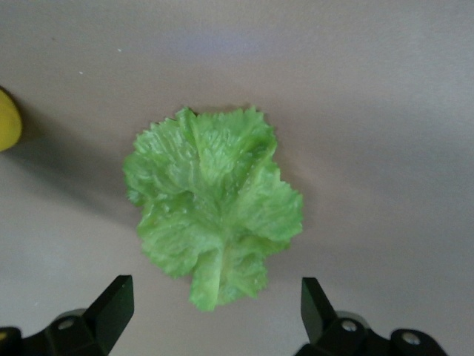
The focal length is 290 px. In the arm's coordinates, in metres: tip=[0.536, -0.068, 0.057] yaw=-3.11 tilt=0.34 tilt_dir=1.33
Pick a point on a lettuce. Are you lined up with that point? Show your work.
Lettuce: pixel (219, 211)
Where the gripper would land: (227, 244)
Error right in the image ≈ -0.004 m
Error up in the image ≈ 0.025 m
Image right, in the arm's axes = (cos(yaw), sin(yaw)) = (cos(-3.11), sin(-3.11)) = (-1.000, -0.032)
Image up, in the arm's axes = (-sin(yaw), cos(yaw)) = (0.032, -1.000)
Move = error right × image right + error up × image up = -0.004 × (-1.000, -0.032) + 0.025 × (0.032, -1.000) = (0.005, -0.025) m
Goal = tip + move = (0.536, -0.068) + (0.005, -0.025) = (0.541, -0.093) m
Distance to move = √(0.005² + (-0.025)²) = 0.025 m
Lined up (within 0.02 m)? 0.025 ≥ 0.02, so no
